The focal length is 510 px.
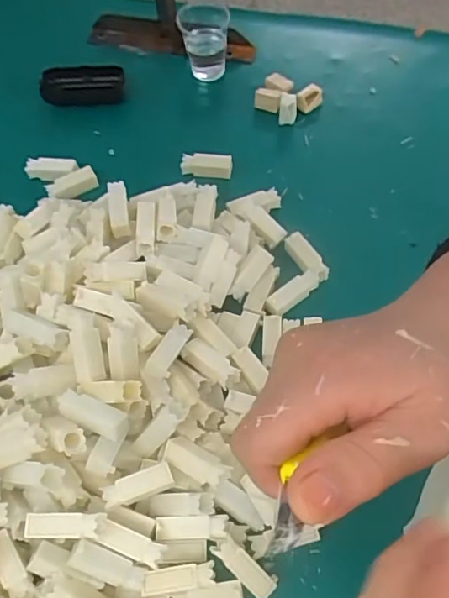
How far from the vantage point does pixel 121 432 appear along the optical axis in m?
0.432

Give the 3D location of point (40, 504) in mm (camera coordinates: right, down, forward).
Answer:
(-158, 180, 427)

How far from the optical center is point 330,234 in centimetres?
61.5

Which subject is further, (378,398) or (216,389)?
(216,389)

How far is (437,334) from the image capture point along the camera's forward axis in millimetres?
182

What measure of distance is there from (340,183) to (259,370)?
0.935 ft

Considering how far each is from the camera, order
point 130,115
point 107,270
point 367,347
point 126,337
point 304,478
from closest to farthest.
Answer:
point 304,478
point 367,347
point 126,337
point 107,270
point 130,115

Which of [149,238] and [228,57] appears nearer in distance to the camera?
[149,238]

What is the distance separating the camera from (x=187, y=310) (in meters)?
0.502

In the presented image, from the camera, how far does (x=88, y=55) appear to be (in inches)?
31.07

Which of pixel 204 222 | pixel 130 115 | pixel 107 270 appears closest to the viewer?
pixel 107 270

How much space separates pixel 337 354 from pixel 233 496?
0.305m

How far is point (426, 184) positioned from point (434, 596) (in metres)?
0.606

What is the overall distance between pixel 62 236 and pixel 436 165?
0.454 meters

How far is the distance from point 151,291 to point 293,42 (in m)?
0.457

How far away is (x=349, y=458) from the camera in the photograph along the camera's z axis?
0.150m

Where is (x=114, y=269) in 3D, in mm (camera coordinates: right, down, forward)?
(-110, -25, 534)

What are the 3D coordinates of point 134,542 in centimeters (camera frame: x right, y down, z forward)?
(-7.5, 20.3, 40.1)

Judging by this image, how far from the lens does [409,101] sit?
699 mm

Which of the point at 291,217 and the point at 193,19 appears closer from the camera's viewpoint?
the point at 291,217

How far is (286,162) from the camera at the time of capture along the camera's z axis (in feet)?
2.213

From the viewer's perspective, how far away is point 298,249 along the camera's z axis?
58.6 cm

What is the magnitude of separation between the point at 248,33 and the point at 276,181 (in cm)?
26.1
